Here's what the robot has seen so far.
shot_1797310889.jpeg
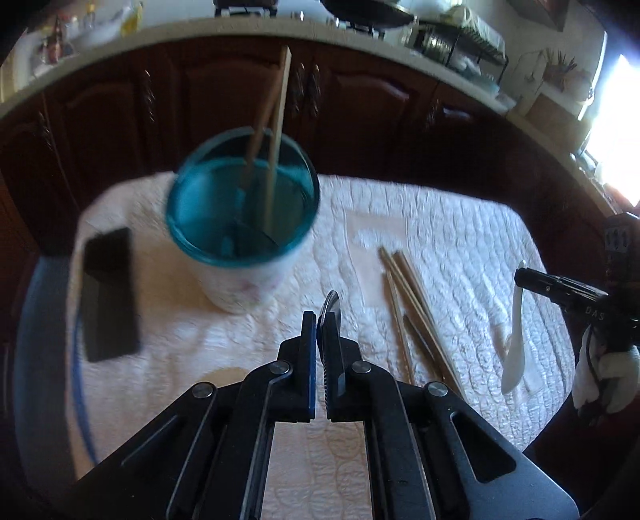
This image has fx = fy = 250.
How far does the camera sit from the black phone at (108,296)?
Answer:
About 8 in.
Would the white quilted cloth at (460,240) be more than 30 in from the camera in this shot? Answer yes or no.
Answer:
No
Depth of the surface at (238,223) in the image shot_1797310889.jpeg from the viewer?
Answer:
Roughly 9 in.
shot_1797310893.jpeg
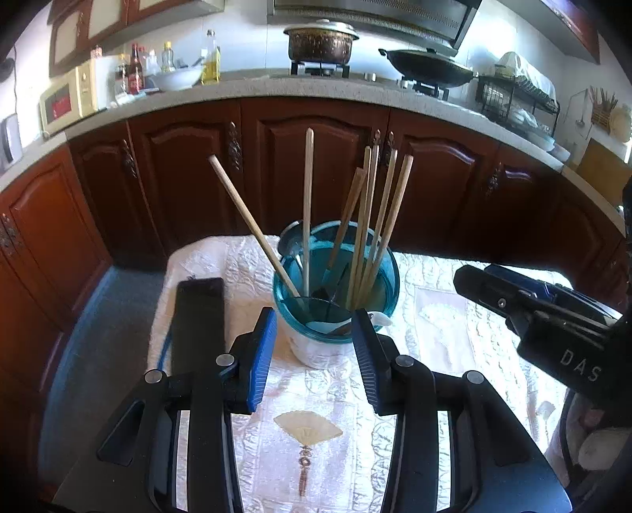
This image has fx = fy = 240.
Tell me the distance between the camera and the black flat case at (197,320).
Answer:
Its depth is about 12 in.
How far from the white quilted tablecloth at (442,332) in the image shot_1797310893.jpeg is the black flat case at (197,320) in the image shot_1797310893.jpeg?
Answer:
About 14 in, straight-line.
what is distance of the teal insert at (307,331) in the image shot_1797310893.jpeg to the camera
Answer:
I'd say 8 in.
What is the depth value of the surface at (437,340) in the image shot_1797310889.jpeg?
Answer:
About 11 in from the camera.
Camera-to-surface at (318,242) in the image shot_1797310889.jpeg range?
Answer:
Roughly 13 in.
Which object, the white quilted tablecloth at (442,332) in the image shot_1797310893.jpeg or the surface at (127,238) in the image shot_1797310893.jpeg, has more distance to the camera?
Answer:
I'd go with the surface at (127,238) in the image shot_1797310893.jpeg.
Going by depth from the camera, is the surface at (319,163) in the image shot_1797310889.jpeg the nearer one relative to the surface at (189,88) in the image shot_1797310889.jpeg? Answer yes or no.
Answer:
No
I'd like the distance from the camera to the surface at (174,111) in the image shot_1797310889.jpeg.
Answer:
Its depth is about 19 in.
